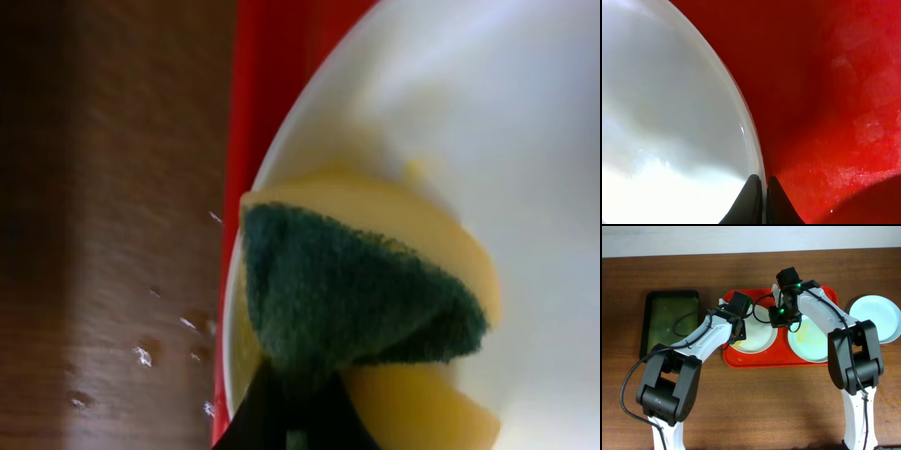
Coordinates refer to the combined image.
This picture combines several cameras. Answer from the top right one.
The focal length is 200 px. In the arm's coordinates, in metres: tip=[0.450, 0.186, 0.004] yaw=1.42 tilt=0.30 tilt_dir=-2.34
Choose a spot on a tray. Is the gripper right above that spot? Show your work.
Tray: at (864, 93)
Where the gripper would land: (768, 171)
Offset right in the image ≈ 0.041 m
Offset up in the image ≈ 0.044 m
Image right, in the arm's axes = (cos(yaw), sin(yaw)) = (cos(1.42), sin(1.42)) = (0.150, 0.989)
Image up, in the arm's axes = (-sin(yaw), cos(yaw)) = (-0.989, 0.150)
Move = offset right × image right + offset up × image up = 0.041 × (0.150, 0.989) + 0.044 × (-0.989, 0.150) = (-0.037, 0.047) m
Goal = tip + move = (0.450, 0.186) + (-0.037, 0.047) = (0.413, 0.233) m
Length of the move = √((-0.037)² + 0.047²) = 0.060 m
Lined up (within 0.02 m)? 0.060 ≥ 0.02, so no
